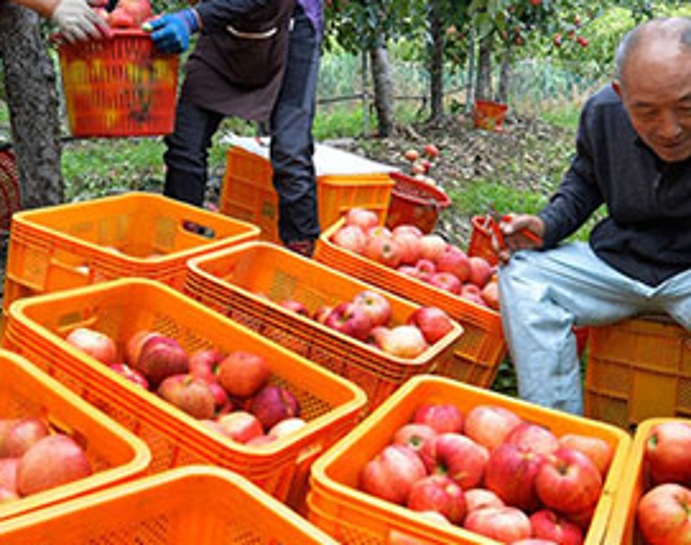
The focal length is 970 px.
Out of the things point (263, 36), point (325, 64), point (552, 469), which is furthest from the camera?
point (325, 64)

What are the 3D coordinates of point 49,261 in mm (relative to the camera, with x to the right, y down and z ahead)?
(-1084, -42, 3482)

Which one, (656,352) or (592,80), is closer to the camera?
(656,352)

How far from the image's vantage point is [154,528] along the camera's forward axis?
82.0 inches

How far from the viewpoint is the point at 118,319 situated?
10.9 ft

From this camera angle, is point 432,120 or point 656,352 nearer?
point 656,352

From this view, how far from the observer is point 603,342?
381cm

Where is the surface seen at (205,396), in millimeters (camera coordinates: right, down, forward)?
(-410, 360, 2783)

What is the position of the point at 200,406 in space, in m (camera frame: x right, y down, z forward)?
(-0.42, 0.39, 2.77)

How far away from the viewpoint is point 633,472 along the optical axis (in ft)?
8.44

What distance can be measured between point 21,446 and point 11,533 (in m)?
0.62

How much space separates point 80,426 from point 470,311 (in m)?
1.91

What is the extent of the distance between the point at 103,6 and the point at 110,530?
317cm

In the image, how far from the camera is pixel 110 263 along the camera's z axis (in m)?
3.38

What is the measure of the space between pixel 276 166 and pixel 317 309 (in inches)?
40.1

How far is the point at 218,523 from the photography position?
2.13m

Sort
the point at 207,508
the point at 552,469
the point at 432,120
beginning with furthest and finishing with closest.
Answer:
the point at 432,120 > the point at 552,469 > the point at 207,508

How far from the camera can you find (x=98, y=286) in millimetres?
3159

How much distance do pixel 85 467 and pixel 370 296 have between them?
1.57 metres

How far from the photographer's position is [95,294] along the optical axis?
3163 millimetres

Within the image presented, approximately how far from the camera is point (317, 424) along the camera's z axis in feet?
8.33

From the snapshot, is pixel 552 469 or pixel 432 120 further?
pixel 432 120

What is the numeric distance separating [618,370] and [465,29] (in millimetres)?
10700
